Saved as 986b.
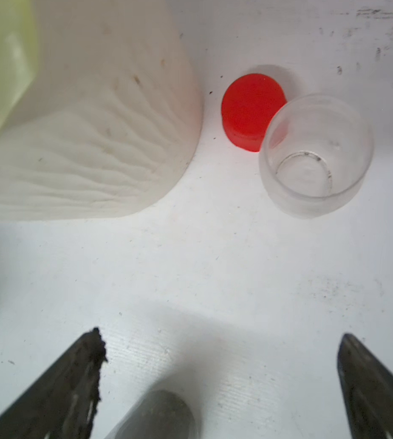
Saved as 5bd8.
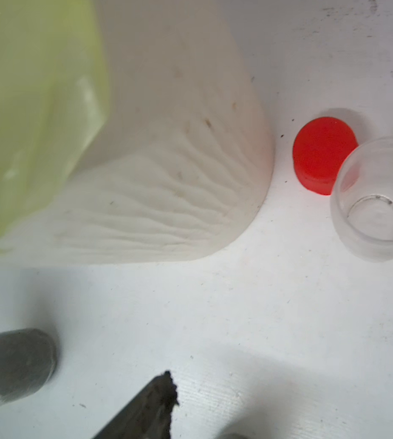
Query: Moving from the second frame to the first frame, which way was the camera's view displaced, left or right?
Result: Right.
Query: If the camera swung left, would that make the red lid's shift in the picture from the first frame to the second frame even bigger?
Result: Yes.
